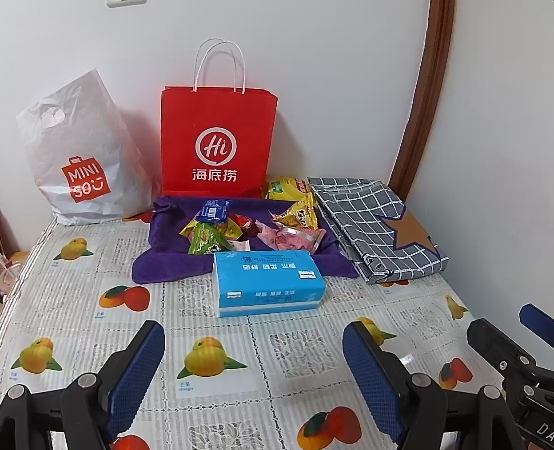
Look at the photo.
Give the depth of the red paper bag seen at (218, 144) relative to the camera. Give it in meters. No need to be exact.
0.53 meters
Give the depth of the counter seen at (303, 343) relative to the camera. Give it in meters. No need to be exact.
0.35 meters
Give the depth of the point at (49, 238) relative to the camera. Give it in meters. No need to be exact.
0.42 meters
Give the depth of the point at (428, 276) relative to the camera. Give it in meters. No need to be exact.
0.54 meters
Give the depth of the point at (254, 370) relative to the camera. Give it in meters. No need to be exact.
0.30 meters
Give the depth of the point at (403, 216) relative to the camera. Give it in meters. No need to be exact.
0.67 meters
